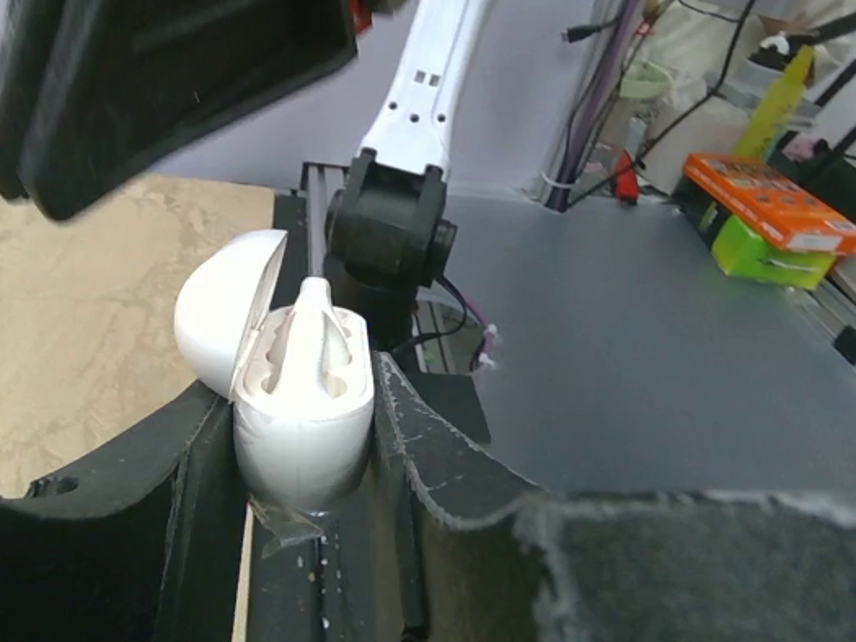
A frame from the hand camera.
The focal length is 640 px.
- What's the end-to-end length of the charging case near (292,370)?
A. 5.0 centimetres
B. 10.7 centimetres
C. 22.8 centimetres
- A
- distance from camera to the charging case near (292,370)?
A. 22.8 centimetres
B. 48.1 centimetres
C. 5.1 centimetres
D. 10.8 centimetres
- D
